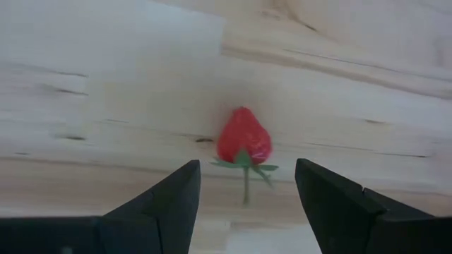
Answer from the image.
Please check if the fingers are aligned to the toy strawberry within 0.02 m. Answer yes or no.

yes

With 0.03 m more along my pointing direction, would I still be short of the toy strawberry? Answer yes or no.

no

